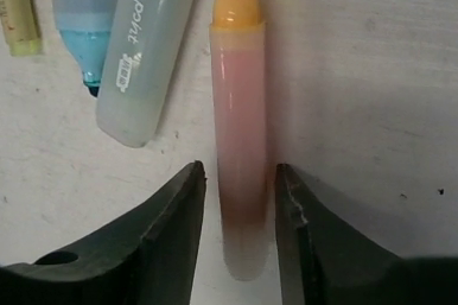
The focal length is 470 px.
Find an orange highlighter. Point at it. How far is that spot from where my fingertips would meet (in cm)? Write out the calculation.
Where the fingertips would meet: pixel (239, 175), depth ~ 14.9 cm
Orange highlighter: pixel (239, 26), depth ~ 12.3 cm
Forward = object depth - fingertip depth = 12.3 - 14.9 = -2.6 cm
Right of the fingertips ~ 0.1 cm
Down from the fingertips ~ -4.2 cm
Straight-line distance = sqrt(forward**2 + right**2 + down**2) = sqrt((-2.6)**2 + 0.1**2 + (-4.2)**2) = 4.9 cm
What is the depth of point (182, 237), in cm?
10.8
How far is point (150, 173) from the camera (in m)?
0.178
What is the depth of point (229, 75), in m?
0.128
